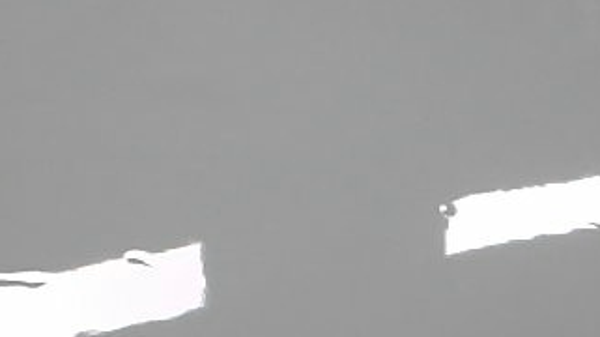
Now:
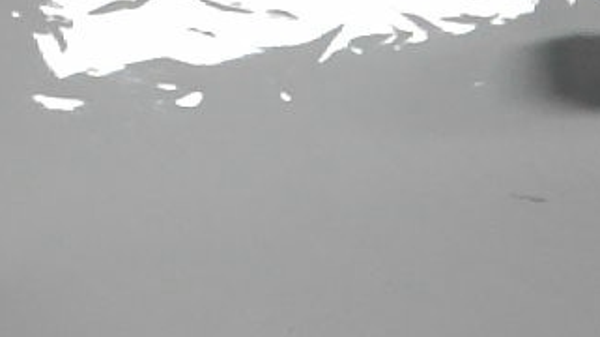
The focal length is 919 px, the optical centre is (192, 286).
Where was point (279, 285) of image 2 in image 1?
out of view
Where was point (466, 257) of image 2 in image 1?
out of view
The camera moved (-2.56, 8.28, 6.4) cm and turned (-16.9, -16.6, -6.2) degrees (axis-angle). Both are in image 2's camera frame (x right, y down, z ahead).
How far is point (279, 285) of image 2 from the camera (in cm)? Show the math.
Same point in image 1: out of view, so can't triangulate
Estimated depth ≈ 19.6 cm
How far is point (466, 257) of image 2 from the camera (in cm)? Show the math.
Same point in image 1: out of view, so can't triangulate
Estimated depth ≈ 20.3 cm
